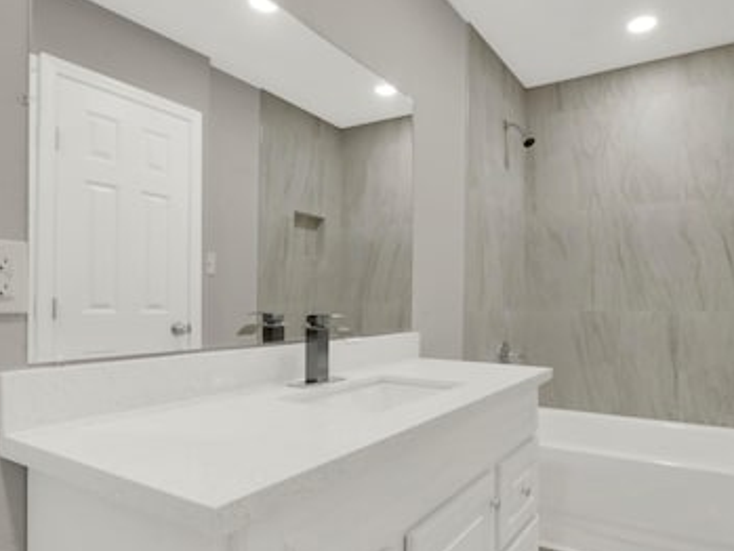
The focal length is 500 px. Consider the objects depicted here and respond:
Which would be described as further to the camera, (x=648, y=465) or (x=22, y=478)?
(x=648, y=465)

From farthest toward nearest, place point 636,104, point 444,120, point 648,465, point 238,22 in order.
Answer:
point 636,104 → point 444,120 → point 648,465 → point 238,22

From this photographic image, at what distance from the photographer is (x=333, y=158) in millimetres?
1729

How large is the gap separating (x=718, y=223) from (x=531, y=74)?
1.39 metres

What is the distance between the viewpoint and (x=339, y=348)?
5.41 ft

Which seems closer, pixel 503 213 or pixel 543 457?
pixel 543 457

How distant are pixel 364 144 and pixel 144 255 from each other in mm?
888

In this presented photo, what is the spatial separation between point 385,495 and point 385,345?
0.97 metres

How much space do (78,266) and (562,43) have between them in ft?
8.21

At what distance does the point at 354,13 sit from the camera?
70.6 inches

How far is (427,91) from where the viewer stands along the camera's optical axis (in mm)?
2139

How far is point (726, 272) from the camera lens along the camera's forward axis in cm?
237

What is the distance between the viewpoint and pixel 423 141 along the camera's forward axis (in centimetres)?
208

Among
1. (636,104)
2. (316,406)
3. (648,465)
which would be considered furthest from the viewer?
(636,104)

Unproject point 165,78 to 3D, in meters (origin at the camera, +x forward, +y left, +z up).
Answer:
(1.27, 0.44, 0.44)

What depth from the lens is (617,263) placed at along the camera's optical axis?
273 centimetres

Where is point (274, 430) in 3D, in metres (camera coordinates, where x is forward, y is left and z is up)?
(0.91, 0.15, -0.28)

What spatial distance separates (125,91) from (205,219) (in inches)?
12.3

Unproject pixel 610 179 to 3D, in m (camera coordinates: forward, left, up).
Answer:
(2.79, -1.48, 0.57)

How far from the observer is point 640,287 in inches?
104

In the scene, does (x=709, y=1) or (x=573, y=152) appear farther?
(x=573, y=152)

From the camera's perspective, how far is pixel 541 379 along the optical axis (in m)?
1.46

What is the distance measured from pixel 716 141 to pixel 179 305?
2727mm
